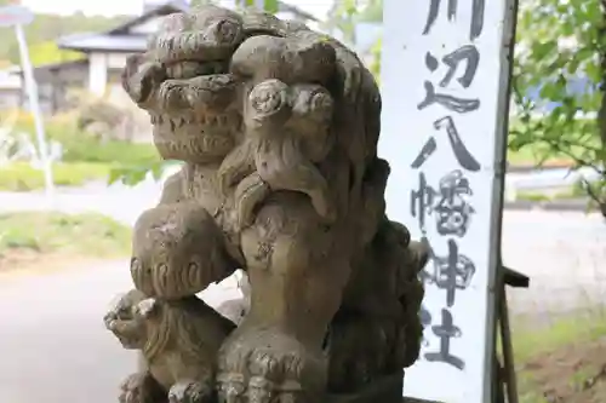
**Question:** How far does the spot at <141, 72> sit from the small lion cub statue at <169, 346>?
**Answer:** ~1.5 ft

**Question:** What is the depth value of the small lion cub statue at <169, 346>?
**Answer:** ~6.9 ft

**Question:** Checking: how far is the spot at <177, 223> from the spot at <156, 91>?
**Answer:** ~0.7 ft

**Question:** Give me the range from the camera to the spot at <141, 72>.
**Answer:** ~7.0 ft

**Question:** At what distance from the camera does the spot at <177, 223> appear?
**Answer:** ~6.9 ft

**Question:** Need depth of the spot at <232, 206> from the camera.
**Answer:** ~7.1 ft

